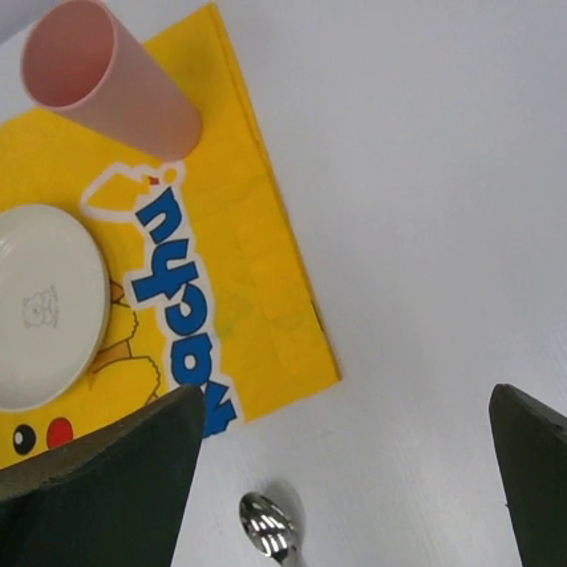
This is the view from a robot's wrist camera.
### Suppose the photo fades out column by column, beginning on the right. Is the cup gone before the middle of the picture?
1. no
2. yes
1.

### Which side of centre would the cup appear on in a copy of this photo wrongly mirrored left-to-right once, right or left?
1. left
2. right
2.

